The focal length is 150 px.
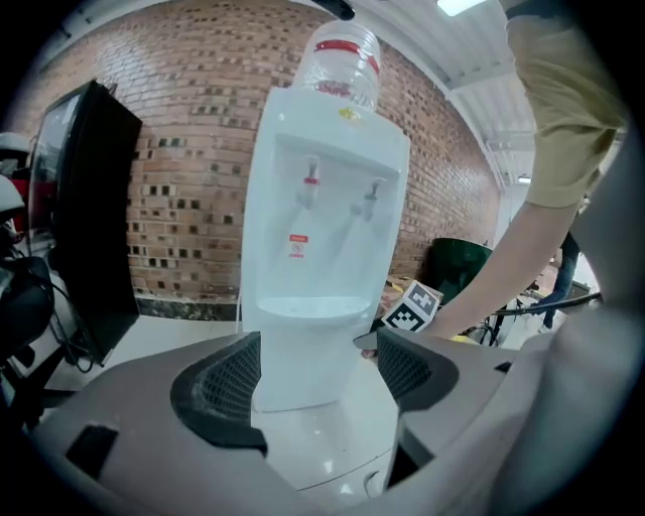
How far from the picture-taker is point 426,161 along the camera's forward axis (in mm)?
1042

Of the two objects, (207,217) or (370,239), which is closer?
(370,239)

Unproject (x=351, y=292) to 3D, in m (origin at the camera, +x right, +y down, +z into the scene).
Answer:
(0.067, 0.082, 0.341)

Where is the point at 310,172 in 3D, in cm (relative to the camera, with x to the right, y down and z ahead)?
(-1.8, -13.3, 22.2)

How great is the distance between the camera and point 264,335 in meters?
0.272

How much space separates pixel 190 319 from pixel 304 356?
79.9cm

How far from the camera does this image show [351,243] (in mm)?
296

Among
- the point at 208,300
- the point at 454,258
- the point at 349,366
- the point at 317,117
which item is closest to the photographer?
the point at 317,117

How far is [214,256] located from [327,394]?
775 mm

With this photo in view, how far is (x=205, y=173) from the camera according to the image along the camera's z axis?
55.3 cm

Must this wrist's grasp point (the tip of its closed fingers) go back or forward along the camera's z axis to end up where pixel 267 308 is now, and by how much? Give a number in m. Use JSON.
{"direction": "forward", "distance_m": 0.148}

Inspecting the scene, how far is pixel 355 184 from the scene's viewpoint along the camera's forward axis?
0.833 feet

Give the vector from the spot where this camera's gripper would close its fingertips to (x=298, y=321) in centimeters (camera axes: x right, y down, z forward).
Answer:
(-5.0, 6.5, 15.2)

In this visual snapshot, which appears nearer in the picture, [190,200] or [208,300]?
[190,200]

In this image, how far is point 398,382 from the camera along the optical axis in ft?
0.209

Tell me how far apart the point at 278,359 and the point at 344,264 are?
0.265m

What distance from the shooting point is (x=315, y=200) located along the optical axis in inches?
9.67

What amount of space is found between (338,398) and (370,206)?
0.658 m

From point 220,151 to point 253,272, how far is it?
70.3 centimetres

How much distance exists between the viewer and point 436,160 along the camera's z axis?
1.093 meters

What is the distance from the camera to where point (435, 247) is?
3.779 feet

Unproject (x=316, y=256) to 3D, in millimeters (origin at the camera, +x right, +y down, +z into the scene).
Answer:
(-10, -1, 292)

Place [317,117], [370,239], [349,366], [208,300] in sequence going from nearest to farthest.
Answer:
[317,117] → [370,239] → [349,366] → [208,300]

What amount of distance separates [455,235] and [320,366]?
2.106 m

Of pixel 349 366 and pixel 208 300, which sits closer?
pixel 349 366

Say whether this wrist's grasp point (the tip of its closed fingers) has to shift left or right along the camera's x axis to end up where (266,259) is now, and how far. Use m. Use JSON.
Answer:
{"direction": "left", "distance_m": 0.104}

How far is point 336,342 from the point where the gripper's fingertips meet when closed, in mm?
274
